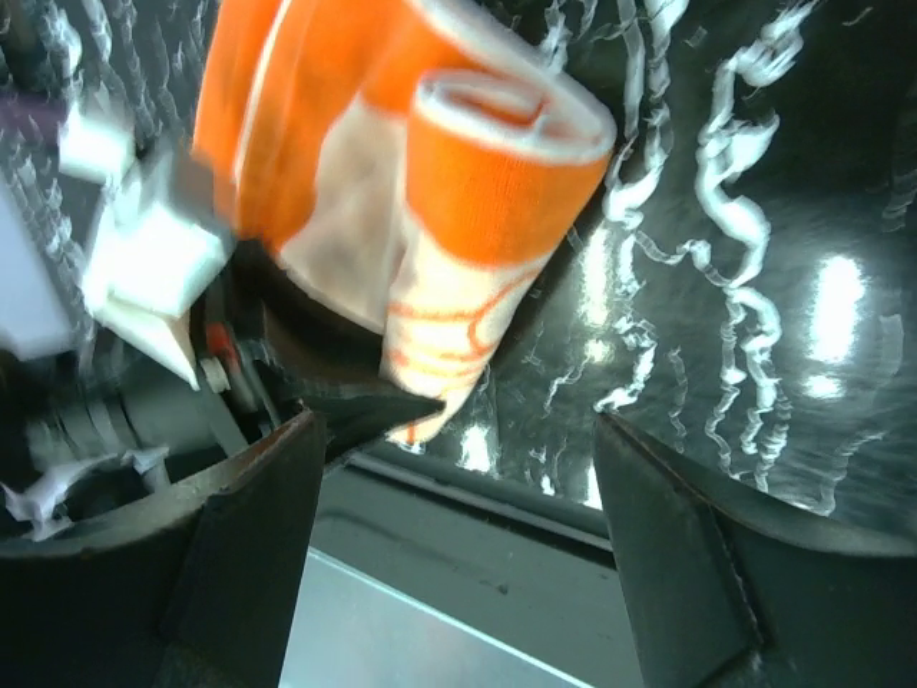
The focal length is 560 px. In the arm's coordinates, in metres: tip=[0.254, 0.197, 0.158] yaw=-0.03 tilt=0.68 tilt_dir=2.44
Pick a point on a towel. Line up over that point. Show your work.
Towel: at (364, 103)
Going straight down, the gripper lands at: (625, 272)
Offset right in the image ≈ -0.138 m
Offset up in the image ≈ 0.068 m
Image right, in the arm's axes = (cos(yaw), sin(yaw)) = (cos(-0.03), sin(-0.03)) = (1.000, -0.030)
Image up, in the arm's axes = (-sin(yaw), cos(yaw)) = (0.030, 1.000)
Move = offset right × image right + offset up × image up = -0.138 × (1.000, -0.030) + 0.068 × (0.030, 1.000) = (-0.136, 0.072) m
Goal = tip + move = (0.254, 0.197) + (-0.136, 0.072) = (0.118, 0.269) m
Length of the move = √((-0.136)² + 0.072²) = 0.154 m
Already lined up (within 0.02 m)? 0.154 ≥ 0.02, so no
